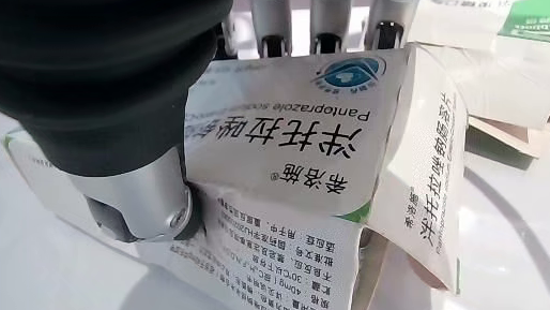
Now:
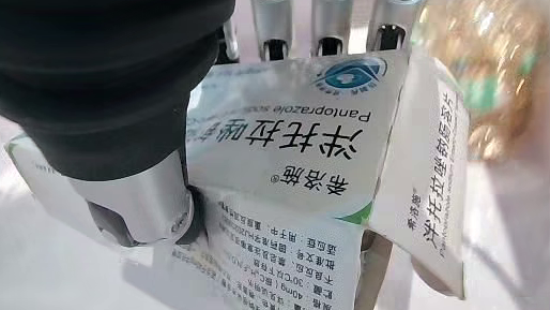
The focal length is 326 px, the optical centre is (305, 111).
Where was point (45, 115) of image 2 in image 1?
on the gripper
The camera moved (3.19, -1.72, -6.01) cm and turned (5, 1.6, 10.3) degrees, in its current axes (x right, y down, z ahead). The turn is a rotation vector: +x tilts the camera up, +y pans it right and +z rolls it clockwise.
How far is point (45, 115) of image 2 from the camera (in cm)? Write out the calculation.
Same point in image 1: it moves with the camera, so can't triangulate
Estimated depth ≈ 4.7 cm
